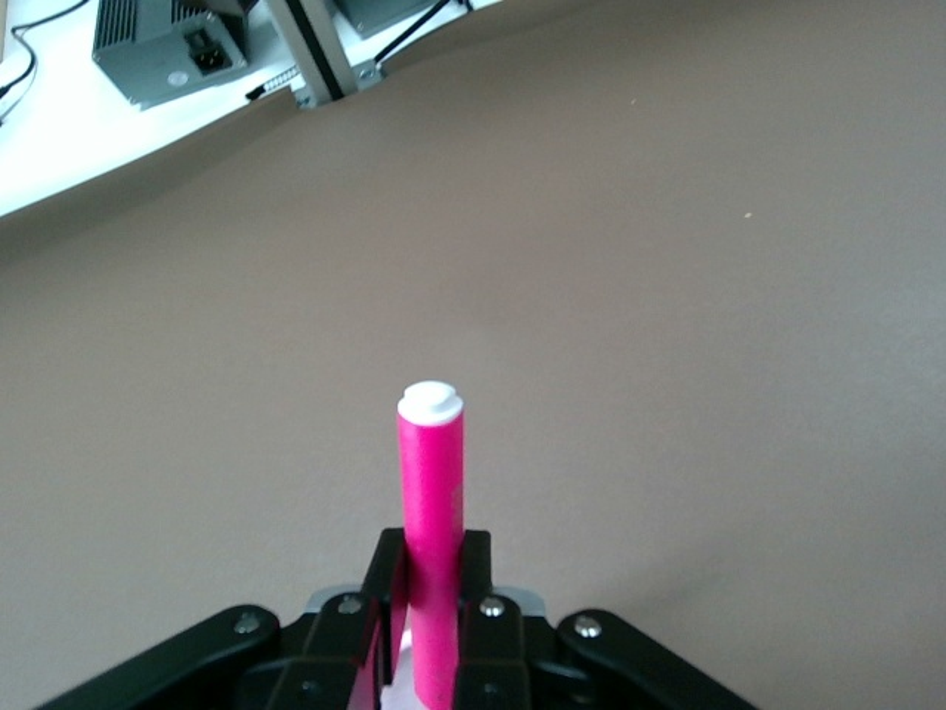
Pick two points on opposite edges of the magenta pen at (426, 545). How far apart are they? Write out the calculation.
Actual span: about 1.3 cm
Edge pixels: (407, 545), (460, 545)
Span in pixels = 460 - 407 = 53 px
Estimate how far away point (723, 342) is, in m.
0.33
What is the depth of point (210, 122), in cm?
52.9
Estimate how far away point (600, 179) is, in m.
0.40
